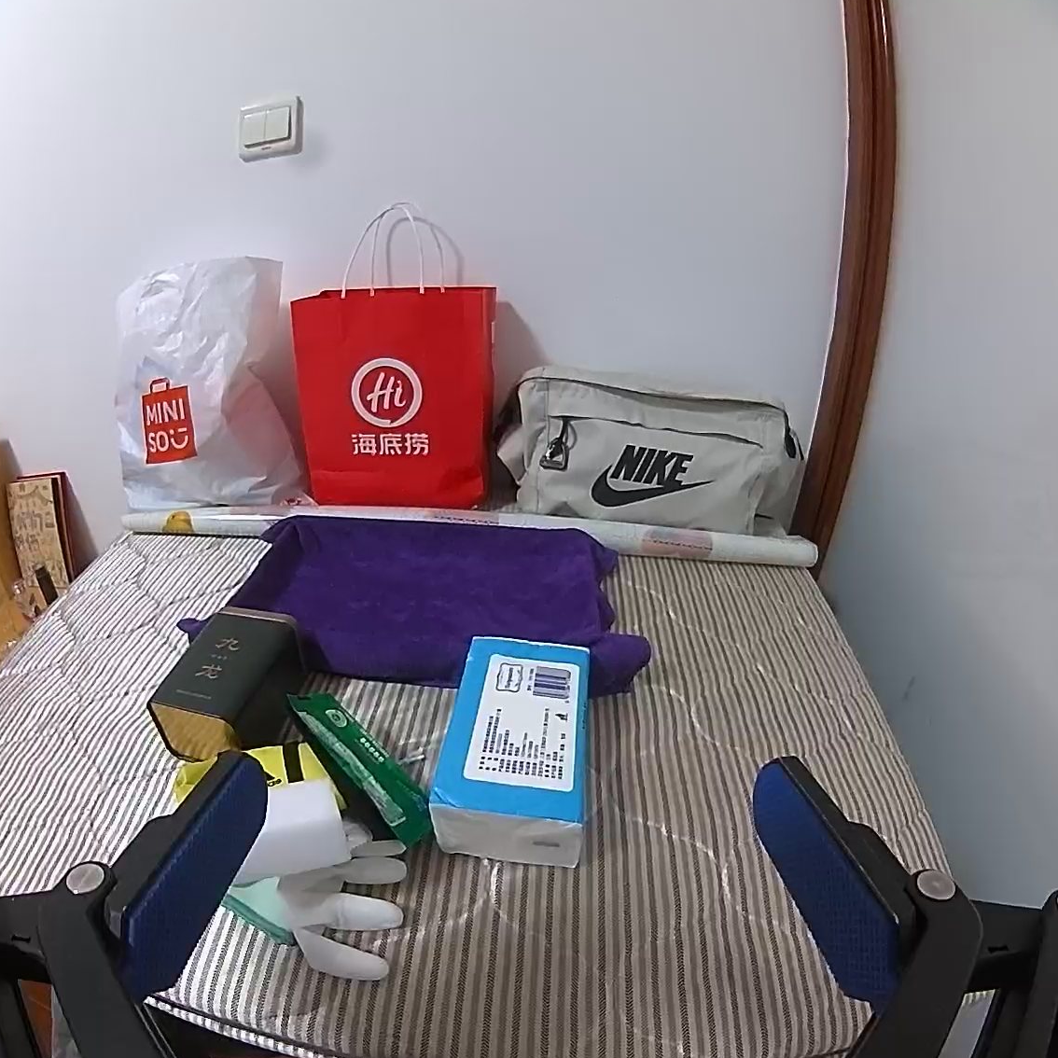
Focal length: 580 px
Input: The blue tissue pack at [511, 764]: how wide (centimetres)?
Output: 8.9 centimetres, roughly.
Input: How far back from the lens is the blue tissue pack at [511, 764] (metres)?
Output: Somewhere near 0.330 metres.
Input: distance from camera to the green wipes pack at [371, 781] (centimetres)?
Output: 34.1 centimetres.
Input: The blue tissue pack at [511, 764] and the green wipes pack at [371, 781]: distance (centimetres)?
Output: 9.0 centimetres or so.
